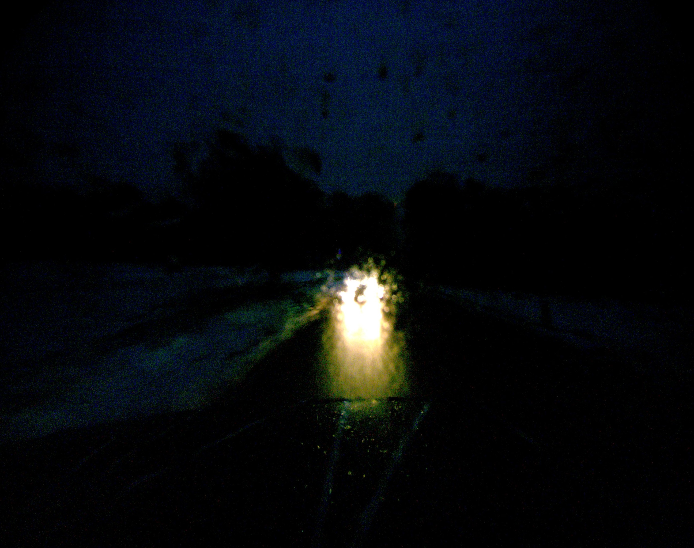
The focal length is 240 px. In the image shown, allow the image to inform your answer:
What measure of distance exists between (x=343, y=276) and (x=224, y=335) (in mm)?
27085

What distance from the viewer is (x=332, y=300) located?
15.5m

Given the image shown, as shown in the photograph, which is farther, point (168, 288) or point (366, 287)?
point (366, 287)

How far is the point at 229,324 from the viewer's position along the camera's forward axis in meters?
6.93

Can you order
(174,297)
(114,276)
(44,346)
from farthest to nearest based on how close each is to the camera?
(114,276), (174,297), (44,346)

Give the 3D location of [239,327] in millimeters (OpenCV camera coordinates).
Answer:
(-3028, 1419, 6783)

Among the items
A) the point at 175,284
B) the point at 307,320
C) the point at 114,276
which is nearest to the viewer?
the point at 307,320

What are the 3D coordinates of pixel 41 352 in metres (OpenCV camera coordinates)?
(-5.49, 1.35, 4.36)

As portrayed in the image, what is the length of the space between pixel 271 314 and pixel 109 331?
13.8 feet

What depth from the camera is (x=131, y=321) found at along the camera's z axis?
651cm

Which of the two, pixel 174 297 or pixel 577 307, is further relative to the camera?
pixel 577 307

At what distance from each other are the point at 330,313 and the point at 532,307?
18871mm

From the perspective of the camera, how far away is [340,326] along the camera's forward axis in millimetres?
8044

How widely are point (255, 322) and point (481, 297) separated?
2648 cm

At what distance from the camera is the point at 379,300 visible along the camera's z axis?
14999 millimetres

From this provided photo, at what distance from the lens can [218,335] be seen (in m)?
6.17

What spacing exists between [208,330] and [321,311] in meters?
5.36

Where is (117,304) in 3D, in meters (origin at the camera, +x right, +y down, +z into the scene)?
(-7.67, 0.94, 8.09)

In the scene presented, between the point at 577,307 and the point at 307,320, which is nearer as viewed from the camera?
the point at 307,320

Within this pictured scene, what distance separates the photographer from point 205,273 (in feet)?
80.4

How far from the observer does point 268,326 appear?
24.1 ft

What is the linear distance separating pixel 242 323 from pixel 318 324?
2428mm

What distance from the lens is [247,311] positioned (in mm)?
8620
